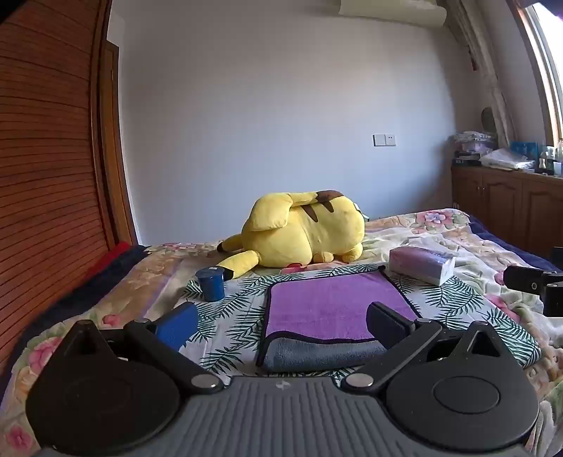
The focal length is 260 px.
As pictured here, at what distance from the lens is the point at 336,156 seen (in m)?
1.670

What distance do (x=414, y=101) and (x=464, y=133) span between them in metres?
0.435

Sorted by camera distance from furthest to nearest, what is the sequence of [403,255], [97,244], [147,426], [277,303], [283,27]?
[283,27], [97,244], [403,255], [277,303], [147,426]

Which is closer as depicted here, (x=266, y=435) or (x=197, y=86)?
(x=266, y=435)

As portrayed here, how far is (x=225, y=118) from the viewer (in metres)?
1.594

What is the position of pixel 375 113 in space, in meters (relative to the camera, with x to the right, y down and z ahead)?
(0.629, -0.899, 1.577)

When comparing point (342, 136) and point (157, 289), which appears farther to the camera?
point (342, 136)

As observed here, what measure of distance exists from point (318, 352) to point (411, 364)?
1.006 ft

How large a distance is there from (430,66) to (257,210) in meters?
1.885

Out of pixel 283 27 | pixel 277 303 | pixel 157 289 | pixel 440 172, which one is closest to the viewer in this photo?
pixel 277 303

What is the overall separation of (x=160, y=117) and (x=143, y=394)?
1.984 meters

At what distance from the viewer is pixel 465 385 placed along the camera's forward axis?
0.162 feet

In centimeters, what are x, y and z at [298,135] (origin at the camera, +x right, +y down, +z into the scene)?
(9.3, -71.6, 163.4)

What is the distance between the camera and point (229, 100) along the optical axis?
1.557 m

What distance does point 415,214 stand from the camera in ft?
3.485

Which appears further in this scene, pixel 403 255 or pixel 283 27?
pixel 283 27

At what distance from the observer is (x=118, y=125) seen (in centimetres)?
151.1

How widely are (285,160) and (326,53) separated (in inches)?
33.56

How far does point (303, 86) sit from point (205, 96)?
674 mm

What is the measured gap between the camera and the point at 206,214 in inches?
70.44

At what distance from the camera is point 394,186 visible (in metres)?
1.718

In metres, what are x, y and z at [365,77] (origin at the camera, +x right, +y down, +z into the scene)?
(0.564, -1.162, 1.499)

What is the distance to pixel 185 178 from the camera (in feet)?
5.606
